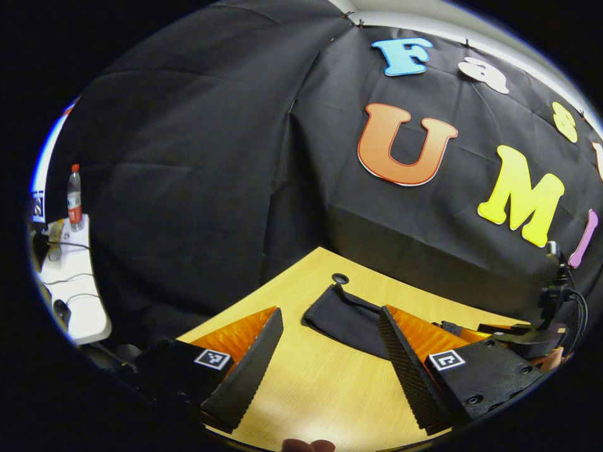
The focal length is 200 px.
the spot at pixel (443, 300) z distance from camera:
20 inches
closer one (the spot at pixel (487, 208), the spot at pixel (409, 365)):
The spot at pixel (409, 365)
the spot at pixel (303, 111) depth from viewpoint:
23 inches
